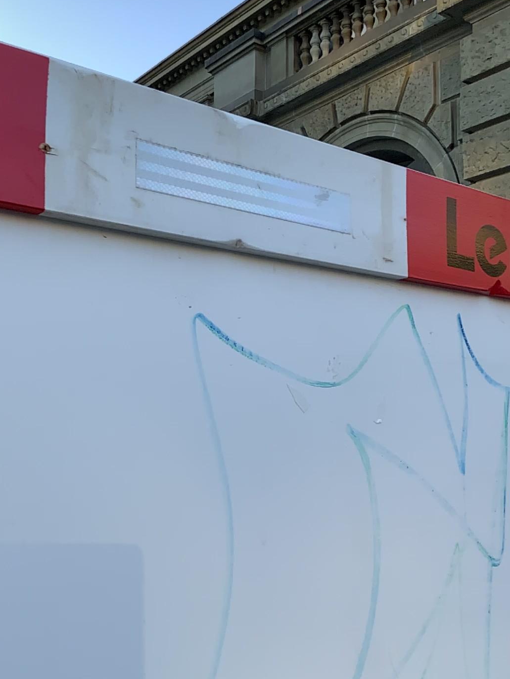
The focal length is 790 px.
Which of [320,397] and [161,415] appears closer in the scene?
[161,415]

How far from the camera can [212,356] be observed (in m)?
0.85

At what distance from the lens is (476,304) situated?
1.16 metres

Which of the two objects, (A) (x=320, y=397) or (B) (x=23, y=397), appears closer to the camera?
(B) (x=23, y=397)

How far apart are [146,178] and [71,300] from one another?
0.15 meters

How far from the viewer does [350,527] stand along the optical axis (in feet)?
3.11

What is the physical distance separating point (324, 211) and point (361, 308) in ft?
0.45

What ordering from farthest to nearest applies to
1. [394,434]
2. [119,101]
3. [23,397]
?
[394,434]
[119,101]
[23,397]

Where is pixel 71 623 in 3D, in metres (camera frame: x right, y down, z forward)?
(-0.17, 0.26, 0.72)

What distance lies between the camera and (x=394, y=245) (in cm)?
102

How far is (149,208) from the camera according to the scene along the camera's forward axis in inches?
31.4

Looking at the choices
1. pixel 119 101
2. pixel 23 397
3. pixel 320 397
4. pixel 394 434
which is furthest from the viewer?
pixel 394 434

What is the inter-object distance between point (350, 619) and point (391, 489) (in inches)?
6.5

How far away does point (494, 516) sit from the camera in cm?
112

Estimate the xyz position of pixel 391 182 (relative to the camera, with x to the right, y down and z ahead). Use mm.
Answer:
(177, -204, 1026)

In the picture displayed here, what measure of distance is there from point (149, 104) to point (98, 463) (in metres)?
0.36

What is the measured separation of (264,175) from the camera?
885 millimetres

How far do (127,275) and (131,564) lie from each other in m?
0.28

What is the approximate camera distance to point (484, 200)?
1152mm

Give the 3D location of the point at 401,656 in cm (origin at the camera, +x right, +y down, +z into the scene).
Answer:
(18, 39, 98)

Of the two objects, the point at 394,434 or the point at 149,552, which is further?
the point at 394,434

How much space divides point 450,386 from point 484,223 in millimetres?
251

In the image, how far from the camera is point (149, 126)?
79 centimetres
